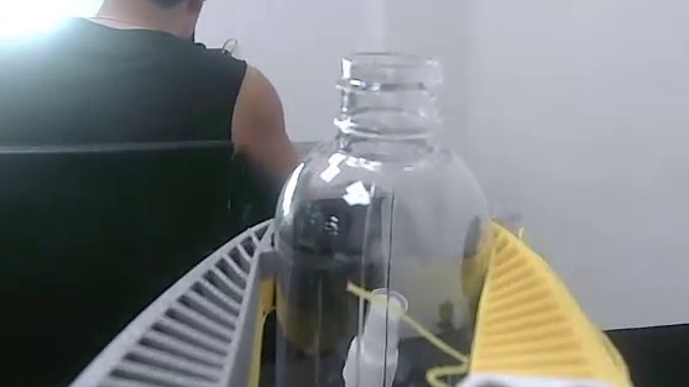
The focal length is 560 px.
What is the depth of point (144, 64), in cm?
69.0
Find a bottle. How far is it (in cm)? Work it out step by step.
Location: (381, 209)
Opposite edges: (275, 243), (489, 241)
Size in the image = sqrt((489 - 275)^2 + (243 - 241)^2) = 214 px
Physical size ≈ 4.4 cm
Distance = focal length * physical size / size in the image = 560 * 4.4 / 214 = 11.5 cm
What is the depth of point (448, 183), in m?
0.110
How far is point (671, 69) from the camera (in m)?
0.962
